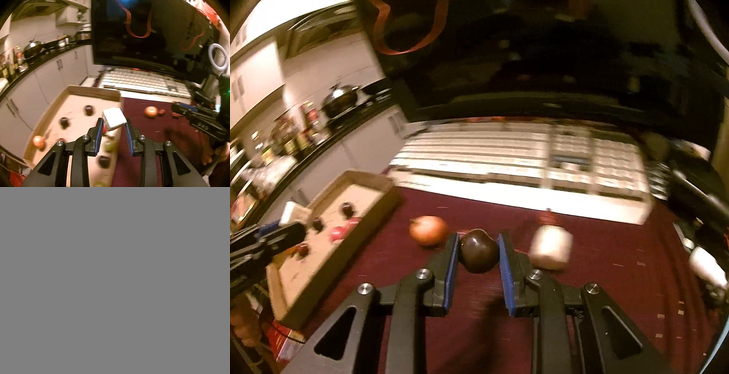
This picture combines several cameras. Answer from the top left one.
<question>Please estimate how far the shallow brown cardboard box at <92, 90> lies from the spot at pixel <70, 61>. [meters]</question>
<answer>1.064 m</answer>
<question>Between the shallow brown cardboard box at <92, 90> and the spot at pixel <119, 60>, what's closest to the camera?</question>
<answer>the shallow brown cardboard box at <92, 90></answer>
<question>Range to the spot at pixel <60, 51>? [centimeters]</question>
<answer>81.1 cm</answer>
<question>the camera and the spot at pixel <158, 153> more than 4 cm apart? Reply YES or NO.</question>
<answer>YES</answer>
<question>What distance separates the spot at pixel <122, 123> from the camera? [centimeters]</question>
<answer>9.8 cm</answer>
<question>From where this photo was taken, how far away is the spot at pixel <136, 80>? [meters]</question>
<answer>0.341 m</answer>
